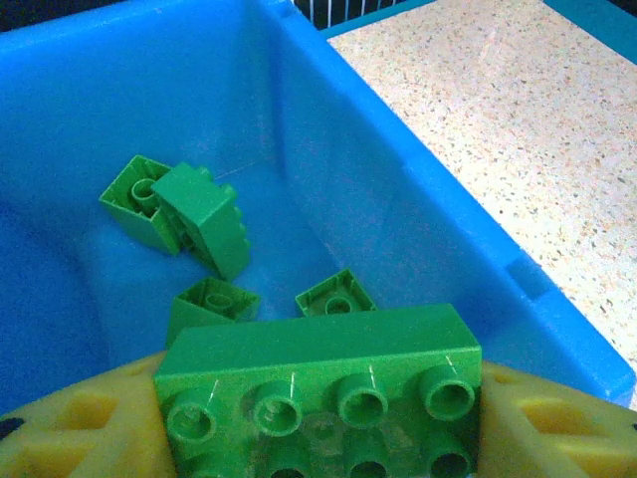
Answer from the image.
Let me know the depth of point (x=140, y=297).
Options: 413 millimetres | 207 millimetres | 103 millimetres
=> 207 millimetres
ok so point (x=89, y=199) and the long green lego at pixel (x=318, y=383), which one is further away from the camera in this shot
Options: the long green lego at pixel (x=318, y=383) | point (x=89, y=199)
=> point (x=89, y=199)
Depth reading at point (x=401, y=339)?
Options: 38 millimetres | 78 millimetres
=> 78 millimetres
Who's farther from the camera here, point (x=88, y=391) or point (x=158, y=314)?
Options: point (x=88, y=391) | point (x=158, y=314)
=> point (x=158, y=314)
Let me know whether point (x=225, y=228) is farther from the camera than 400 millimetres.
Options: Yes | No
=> No
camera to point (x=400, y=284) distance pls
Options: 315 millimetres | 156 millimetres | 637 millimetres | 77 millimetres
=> 156 millimetres
